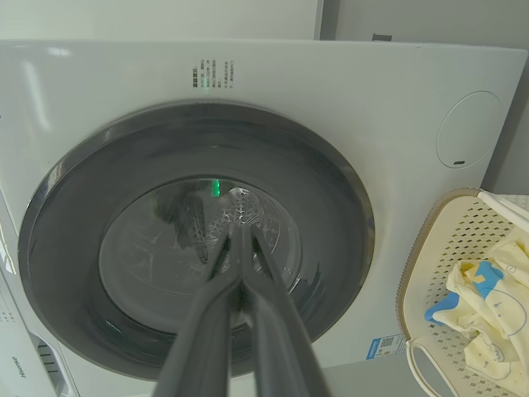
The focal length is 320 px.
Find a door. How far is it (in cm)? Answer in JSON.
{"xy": [76, 243], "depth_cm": 36.2}
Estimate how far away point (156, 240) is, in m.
0.43
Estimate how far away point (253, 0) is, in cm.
82.3
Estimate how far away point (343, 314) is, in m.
0.53
